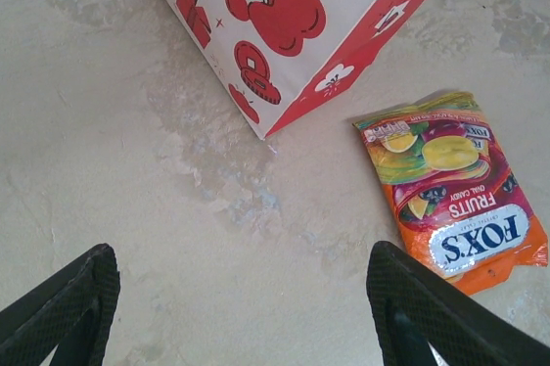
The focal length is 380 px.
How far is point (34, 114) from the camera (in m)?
0.31
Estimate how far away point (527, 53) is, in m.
0.43
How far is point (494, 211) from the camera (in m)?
0.32
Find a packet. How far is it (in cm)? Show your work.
Location: (467, 220)
Edges: (419, 104), (494, 284)
Size in pixels = sqrt((494 - 419)**2 + (284 - 104)**2) = 195 px
True size ~ 16.4 cm
Depth = focal length * true size / size in pixels = 380 * 16.4 / 195 = 32.0 cm
